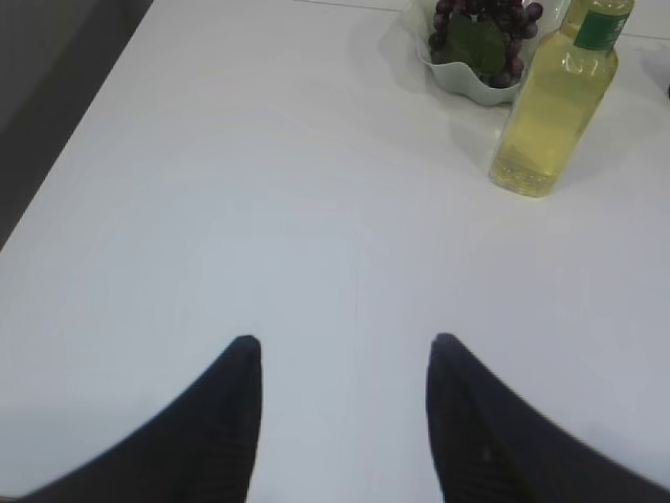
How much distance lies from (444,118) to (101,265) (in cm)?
35.8

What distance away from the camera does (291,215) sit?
1.488 ft

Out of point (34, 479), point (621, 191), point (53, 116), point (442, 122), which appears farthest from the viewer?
point (53, 116)

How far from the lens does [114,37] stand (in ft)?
3.85

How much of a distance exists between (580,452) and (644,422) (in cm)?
34.3

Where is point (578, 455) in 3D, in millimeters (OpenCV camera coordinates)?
(34, 31, 73)

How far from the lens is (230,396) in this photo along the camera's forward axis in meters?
0.09

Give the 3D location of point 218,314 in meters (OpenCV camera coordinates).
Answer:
(-0.088, 0.061, 0.392)

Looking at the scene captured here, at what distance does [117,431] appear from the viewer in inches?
13.27

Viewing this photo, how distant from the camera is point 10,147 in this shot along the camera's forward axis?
2.968 feet

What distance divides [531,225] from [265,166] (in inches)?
9.74

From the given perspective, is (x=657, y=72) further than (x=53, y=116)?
No

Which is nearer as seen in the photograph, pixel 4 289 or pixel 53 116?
pixel 4 289

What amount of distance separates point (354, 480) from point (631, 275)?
0.28 m

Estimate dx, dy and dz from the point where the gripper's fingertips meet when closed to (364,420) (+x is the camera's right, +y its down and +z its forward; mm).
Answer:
(18, 93, 226)

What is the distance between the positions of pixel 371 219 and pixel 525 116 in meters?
0.15

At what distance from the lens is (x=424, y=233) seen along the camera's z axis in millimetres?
445

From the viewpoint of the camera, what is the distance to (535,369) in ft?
1.22

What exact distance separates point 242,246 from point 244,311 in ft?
0.20

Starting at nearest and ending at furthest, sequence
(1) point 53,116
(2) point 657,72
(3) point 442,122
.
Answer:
1. (3) point 442,122
2. (2) point 657,72
3. (1) point 53,116

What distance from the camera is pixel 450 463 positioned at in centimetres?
10.1

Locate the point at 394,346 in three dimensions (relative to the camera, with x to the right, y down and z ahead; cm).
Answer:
(4.4, 8.2, 38.0)

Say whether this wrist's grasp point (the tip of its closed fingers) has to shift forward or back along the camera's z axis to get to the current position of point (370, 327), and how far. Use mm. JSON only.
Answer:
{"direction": "forward", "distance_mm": 268}

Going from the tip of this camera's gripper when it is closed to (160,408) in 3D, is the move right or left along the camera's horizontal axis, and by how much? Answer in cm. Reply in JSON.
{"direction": "left", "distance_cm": 11.9}

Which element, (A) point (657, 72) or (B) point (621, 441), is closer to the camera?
(B) point (621, 441)

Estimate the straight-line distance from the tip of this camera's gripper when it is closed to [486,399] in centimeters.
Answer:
4.0

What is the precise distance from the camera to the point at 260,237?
43.7 cm
